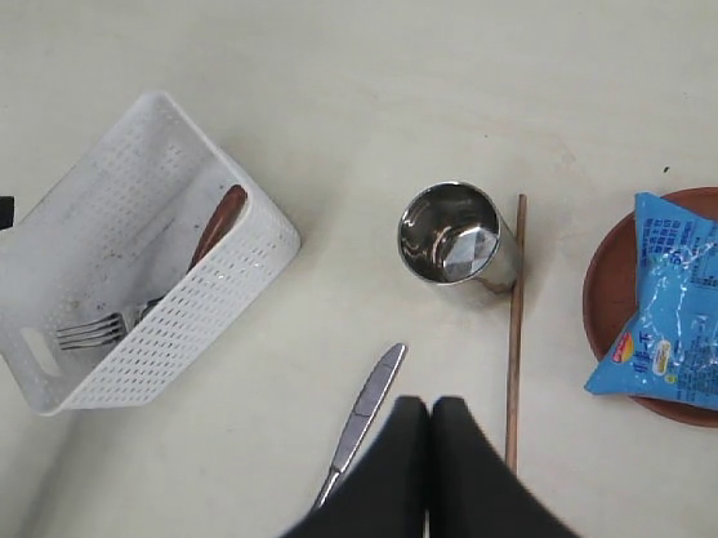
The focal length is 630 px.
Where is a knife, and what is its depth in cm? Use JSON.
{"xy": [368, 407], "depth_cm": 46.2}
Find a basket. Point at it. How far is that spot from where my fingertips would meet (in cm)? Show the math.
Where the fingertips would meet: at (419, 462), depth ≈ 12.0 cm
Basket: at (195, 324), depth ≈ 47.8 cm
Ahead = object depth − fingertip depth = 47.8 − 12.0 = 35.8 cm
Right of the fingertips ≈ -16.3 cm
Down from the fingertips ≈ -0.3 cm
Distance = √(ahead² + right² + down²) = √(35.8² + (-16.3)² + (-0.3)²) = 39.3 cm
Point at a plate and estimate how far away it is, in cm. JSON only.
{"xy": [612, 278], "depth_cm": 41.6}
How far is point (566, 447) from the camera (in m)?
0.413
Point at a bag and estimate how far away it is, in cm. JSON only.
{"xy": [716, 308], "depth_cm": 35.1}
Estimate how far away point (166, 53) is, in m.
0.613
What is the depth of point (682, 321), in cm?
35.8
